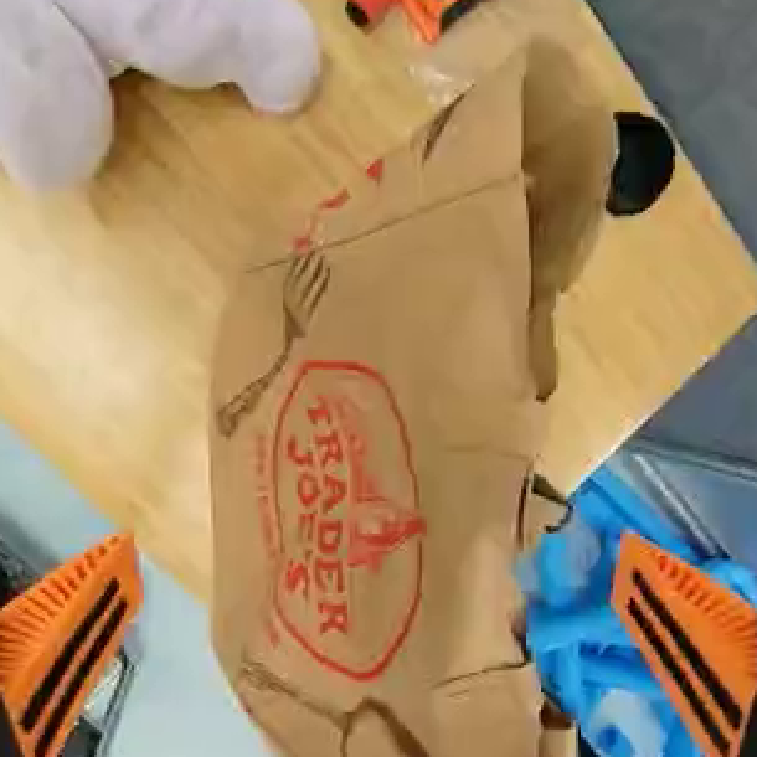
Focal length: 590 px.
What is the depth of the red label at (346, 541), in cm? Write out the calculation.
True size ≈ 17.5 cm
Endpoints: (346, 363), (346, 673)
Size in pixels = 673 − 363 = 310 px
Depth = focal length × true size / size in pixels = 590 × 17.5 / 310 = 33.3 cm
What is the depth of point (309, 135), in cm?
48.2
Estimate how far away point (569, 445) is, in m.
0.569
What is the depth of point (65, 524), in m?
1.126
